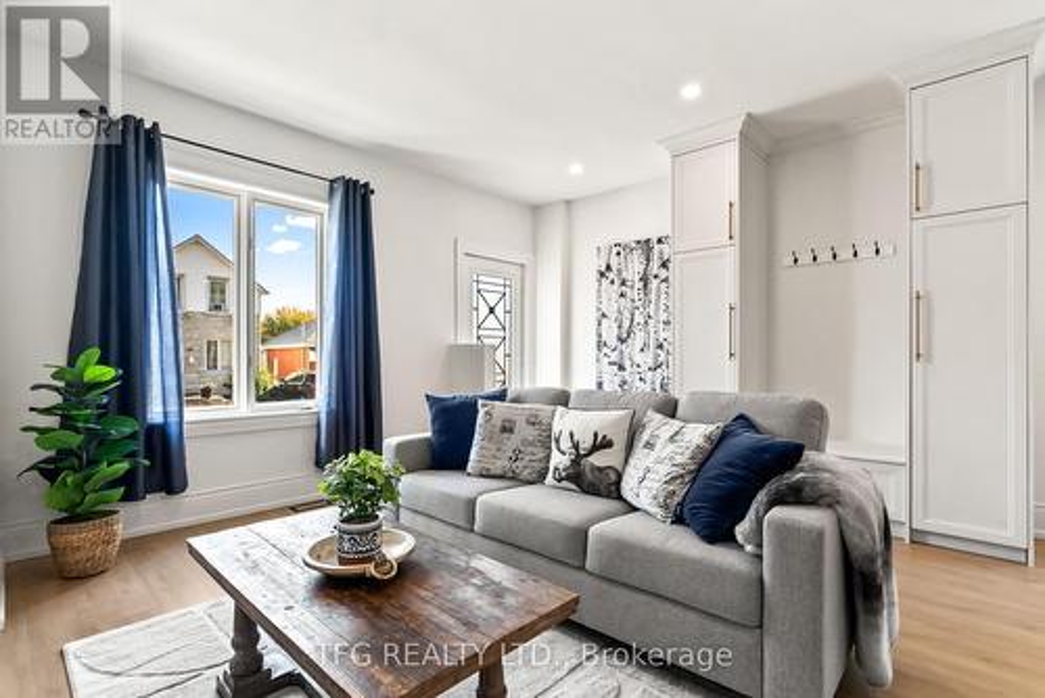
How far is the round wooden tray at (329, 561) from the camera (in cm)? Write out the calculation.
Edges: (303, 552), (412, 551)
Physical span ≈ 32.4 cm
Span in the image = √((412 - 303)² + (552 - 551)²) = 109 px
Focal length ≈ 510 px
Depth = focal length · physical span / span in the image = 510 · 32.4 / 109 = 151.6 cm
